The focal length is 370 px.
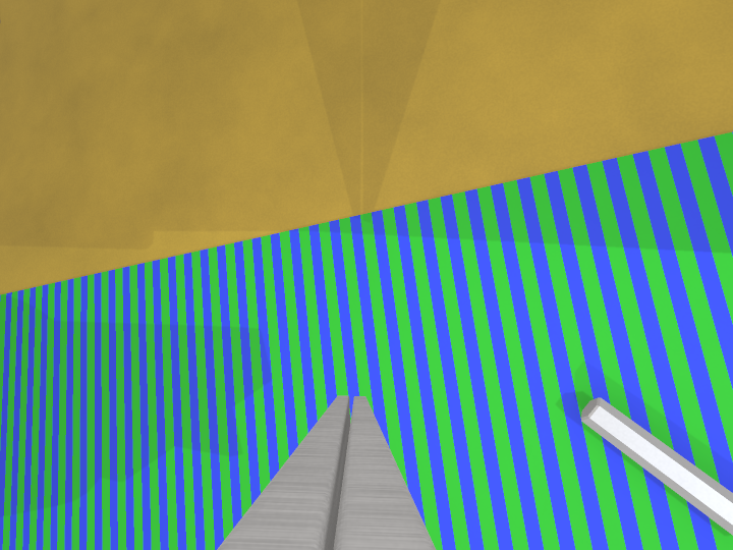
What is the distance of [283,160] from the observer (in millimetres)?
161

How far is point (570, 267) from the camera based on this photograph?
0.123 m

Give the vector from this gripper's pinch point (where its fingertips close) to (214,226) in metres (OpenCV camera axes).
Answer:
(-0.064, -0.058, 0.077)

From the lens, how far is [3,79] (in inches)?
8.91

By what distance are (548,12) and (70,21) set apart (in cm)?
25.3

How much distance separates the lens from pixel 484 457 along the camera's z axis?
123 mm

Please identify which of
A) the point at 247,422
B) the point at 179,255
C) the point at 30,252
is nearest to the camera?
the point at 247,422

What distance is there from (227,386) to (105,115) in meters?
0.158

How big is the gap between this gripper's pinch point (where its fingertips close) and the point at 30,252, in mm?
213

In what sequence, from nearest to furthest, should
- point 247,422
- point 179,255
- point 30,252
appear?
point 247,422 → point 179,255 → point 30,252

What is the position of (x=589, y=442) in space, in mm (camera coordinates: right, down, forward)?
(68, 51, 115)

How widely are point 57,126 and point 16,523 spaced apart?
0.201 m

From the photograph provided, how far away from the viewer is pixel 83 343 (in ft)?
0.590

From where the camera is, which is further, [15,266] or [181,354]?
[15,266]

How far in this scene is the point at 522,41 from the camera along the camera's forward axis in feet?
0.451

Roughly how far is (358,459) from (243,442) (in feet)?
0.342

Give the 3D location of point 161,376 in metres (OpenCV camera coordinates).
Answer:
(-0.090, 0.044, 0.164)

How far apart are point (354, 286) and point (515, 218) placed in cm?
6.3

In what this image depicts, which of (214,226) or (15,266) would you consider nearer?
(214,226)

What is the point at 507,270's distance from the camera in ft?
0.421

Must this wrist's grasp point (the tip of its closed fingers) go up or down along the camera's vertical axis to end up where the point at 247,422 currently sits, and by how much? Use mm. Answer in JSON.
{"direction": "down", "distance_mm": 23}

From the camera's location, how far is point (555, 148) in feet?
0.424

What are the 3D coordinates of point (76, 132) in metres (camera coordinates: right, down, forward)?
(-0.155, -0.076, 0.201)

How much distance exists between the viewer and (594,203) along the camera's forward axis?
123 millimetres

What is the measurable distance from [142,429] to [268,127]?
0.470 feet

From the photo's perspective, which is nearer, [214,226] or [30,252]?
[214,226]
